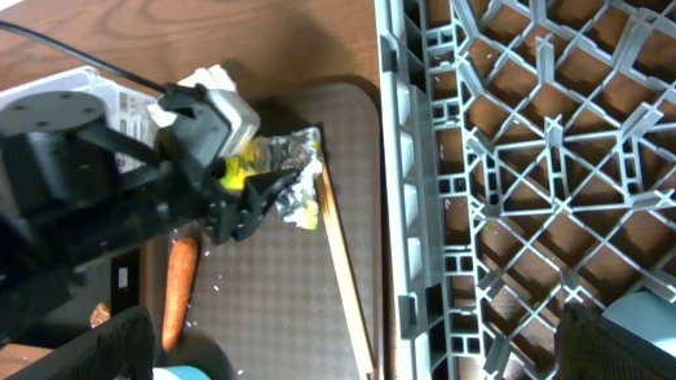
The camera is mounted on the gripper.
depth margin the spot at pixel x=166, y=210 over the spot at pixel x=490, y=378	7cm
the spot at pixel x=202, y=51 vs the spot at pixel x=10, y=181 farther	The spot at pixel x=202, y=51
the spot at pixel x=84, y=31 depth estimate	64cm
